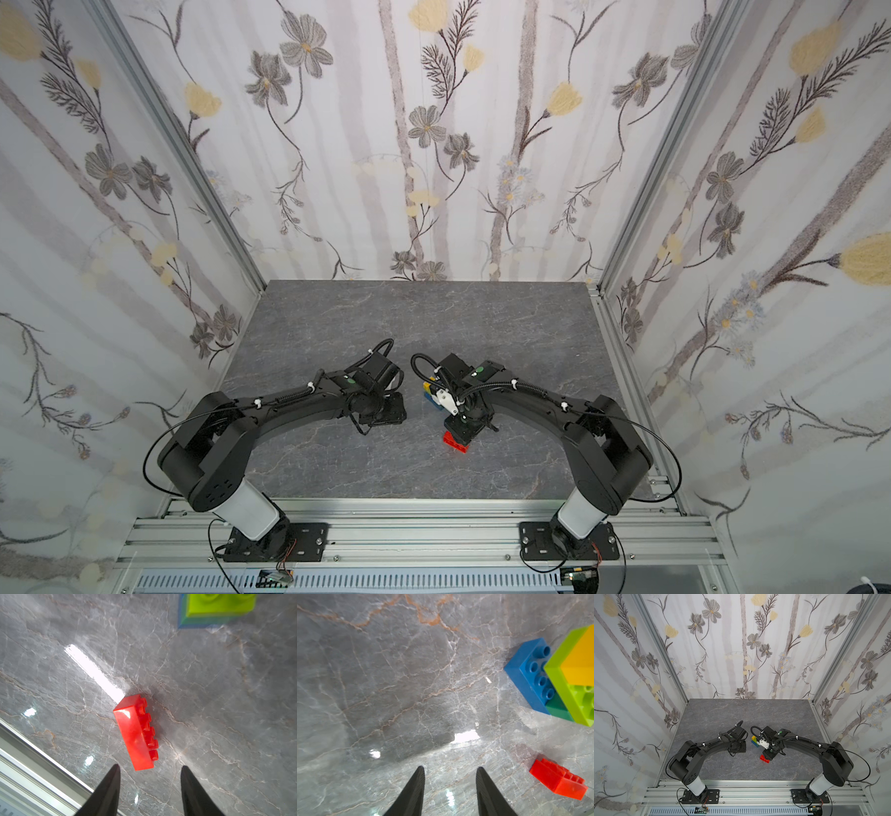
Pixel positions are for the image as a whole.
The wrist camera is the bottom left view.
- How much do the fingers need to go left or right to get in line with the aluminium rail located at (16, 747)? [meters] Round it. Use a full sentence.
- To line the gripper up with the aluminium rail located at (16, 747), it needs to move 0.18 m left.
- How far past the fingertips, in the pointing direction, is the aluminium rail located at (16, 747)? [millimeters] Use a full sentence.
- Along the tool axis, the aluminium rail located at (16, 747) sits beyond the tool tip by 61 mm.
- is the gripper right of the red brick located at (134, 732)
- Yes
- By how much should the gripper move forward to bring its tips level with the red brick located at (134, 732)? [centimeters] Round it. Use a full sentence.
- The forward distance from the fingertips along the tool axis to the red brick located at (134, 732) is 2 cm.
